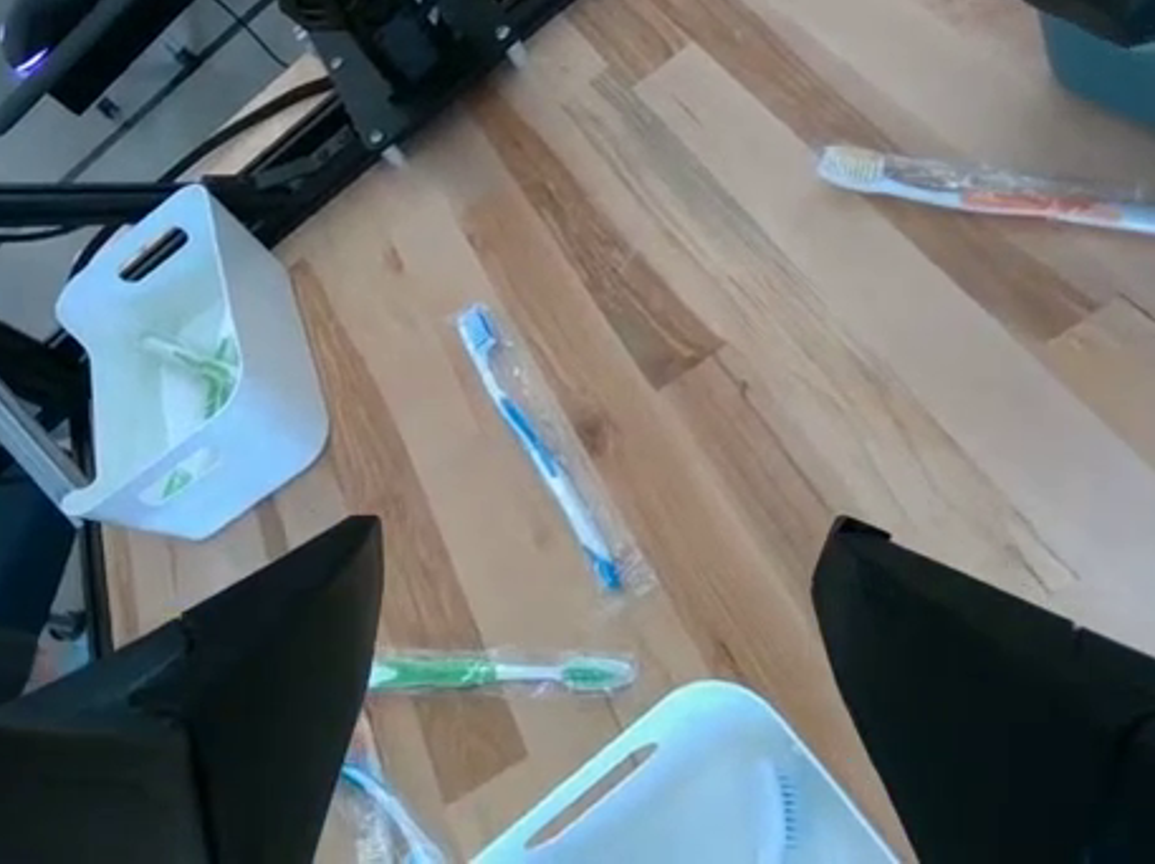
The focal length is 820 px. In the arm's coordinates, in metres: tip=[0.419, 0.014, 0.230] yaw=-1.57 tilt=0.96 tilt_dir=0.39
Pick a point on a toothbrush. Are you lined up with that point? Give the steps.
Toothbrush: at (481, 337)
Where the gripper would land if lowered vertically: (871, 746)
Error right in the image ≈ -0.164 m
Error up in the image ≈ 0.223 m
Image right, in the arm's axes = (cos(yaw), sin(yaw)) = (cos(-1.57), sin(-1.57)) = (0.001, -1.000)
Image up, in the arm's axes = (-sin(yaw), cos(yaw)) = (1.000, 0.001)
Move = error right × image right + error up × image up = -0.164 × (0.001, -1.000) + 0.223 × (1.000, 0.001) = (0.223, 0.164) m
Target = tip + move = (0.419, 0.014) + (0.223, 0.164) = (0.642, 0.178) m
Length of the move = √(0.223² + 0.164²) = 0.277 m
Lined up (within 0.02 m)? 0.277 ≥ 0.02, so no
